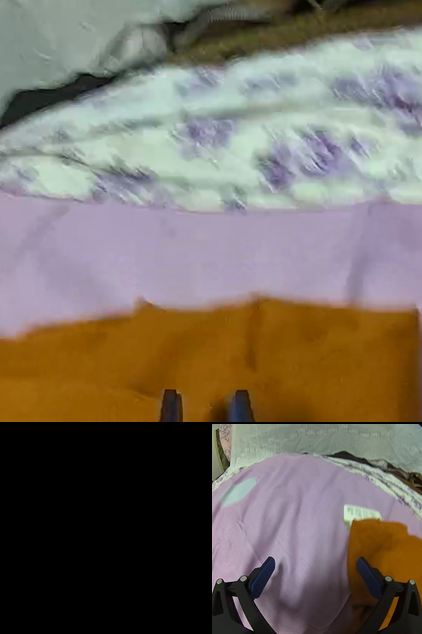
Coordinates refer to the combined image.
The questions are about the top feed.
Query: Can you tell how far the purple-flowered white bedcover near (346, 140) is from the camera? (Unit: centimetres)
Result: 27.1 cm
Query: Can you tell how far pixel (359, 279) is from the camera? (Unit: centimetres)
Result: 18.2 cm
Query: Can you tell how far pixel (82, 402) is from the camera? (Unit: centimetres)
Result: 16.2 cm
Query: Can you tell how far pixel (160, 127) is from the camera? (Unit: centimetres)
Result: 36.3 cm
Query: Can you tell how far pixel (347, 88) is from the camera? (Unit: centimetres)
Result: 29.4 cm
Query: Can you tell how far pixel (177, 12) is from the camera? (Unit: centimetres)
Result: 52.1 cm
